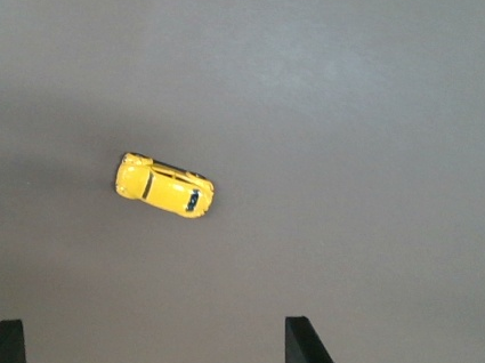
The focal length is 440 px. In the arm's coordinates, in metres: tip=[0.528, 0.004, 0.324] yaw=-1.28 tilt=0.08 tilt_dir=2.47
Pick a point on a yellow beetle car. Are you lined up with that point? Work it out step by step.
Yellow beetle car: pixel (176, 190)
Spot straight below the gripper: (191, 170)
Gap right in the picture: about -0.014 m
Gap up in the picture: about -0.017 m
Picture right, in the arm's axes = (cos(yaw), sin(yaw)) = (cos(-1.28), sin(-1.28)) = (0.287, -0.958)
Picture up, in the arm's axes = (-sin(yaw), cos(yaw)) = (0.958, 0.287)
Move = gap right * picture right + gap up * picture up = -0.014 * (0.287, -0.958) + (-0.017) * (0.958, 0.287) = (-0.020, 0.009) m
Target = tip + move = (0.528, 0.004) + (-0.020, 0.009) = (0.508, 0.013) m
Distance to move = sqrt((-0.020)^2 + 0.009^2) = 0.022 m
Lined up (within 0.02 m)? 0.022 >= 0.02, so no
